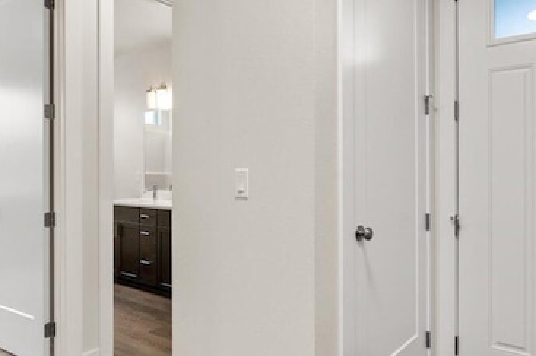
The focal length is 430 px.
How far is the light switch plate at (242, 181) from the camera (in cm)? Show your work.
Edge pixels: (241, 167), (241, 199)
Physical size ≈ 12.8 cm
Size in pixels = 199 - 167 = 32 px
Distance = focal length · physical size / size in pixels = 430 · 12.8 / 32 = 172.0 cm
